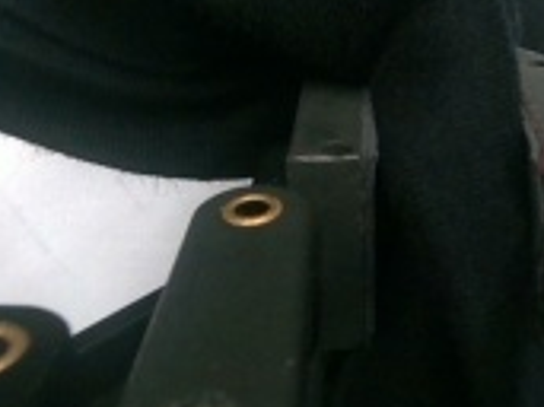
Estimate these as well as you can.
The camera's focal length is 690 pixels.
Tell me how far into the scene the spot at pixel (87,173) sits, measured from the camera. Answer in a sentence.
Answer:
The range from the camera to the spot at pixel (87,173) is 235 mm.
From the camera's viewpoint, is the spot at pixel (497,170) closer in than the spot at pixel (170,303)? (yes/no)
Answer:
No.
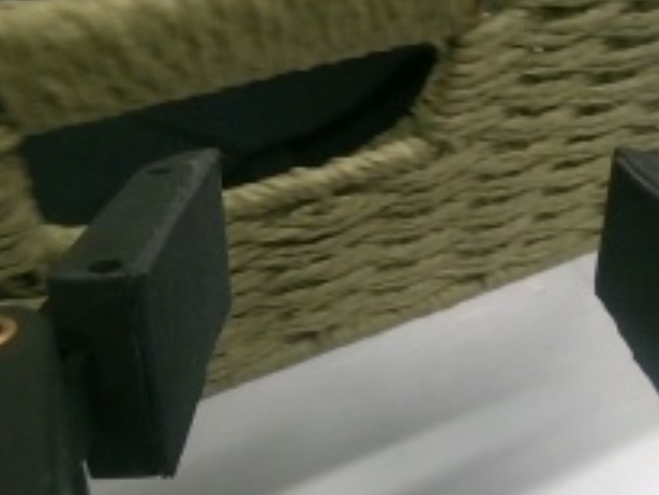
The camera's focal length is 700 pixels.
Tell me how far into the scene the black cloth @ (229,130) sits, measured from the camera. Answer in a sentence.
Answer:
The range from the camera to the black cloth @ (229,130) is 229 mm.
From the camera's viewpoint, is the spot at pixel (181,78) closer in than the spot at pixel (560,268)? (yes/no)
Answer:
Yes.
